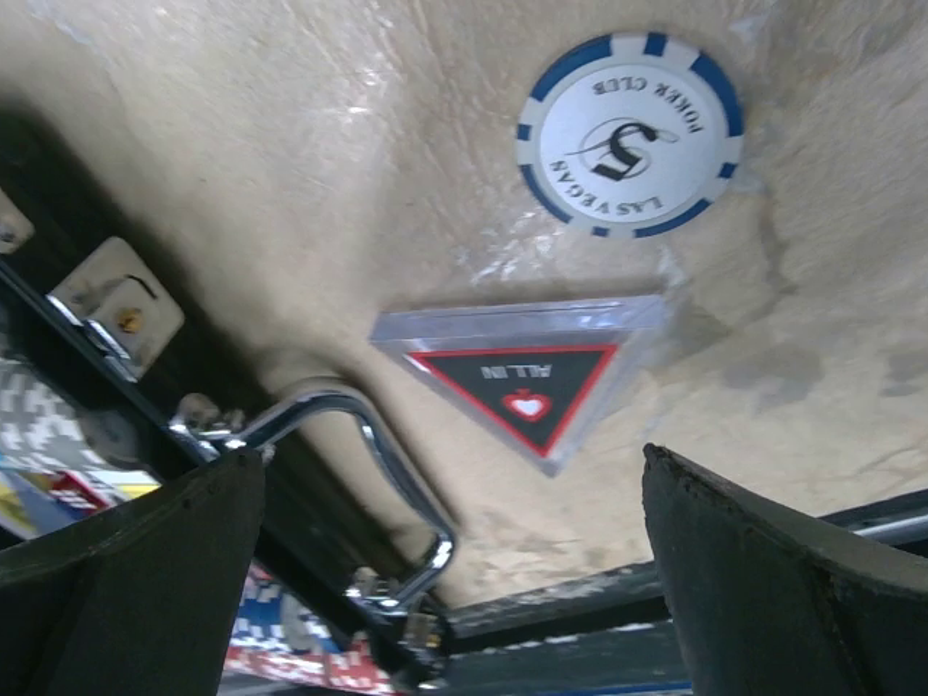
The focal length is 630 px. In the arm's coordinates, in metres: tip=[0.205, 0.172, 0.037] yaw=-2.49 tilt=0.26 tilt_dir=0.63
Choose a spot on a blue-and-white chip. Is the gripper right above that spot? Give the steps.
Blue-and-white chip: at (630, 131)
Where the gripper would land: (479, 382)
Error right in the image ~ 0.025 m
Error up in the image ~ 0.073 m
Image right, in the arm's axes = (cos(yaw), sin(yaw)) = (cos(-2.49), sin(-2.49)) = (-0.795, -0.606)
Image up, in the arm's axes = (-sin(yaw), cos(yaw)) = (0.606, -0.795)
Move = error right * image right + error up * image up = 0.025 * (-0.795, -0.606) + 0.073 * (0.606, -0.795) = (0.024, -0.073) m
Goal = tip + move = (0.205, 0.172) + (0.024, -0.073) = (0.229, 0.099) m
Length of the move = sqrt(0.024**2 + (-0.073)**2) = 0.077 m
Lined up (within 0.02 m)? 0.077 >= 0.02, so no
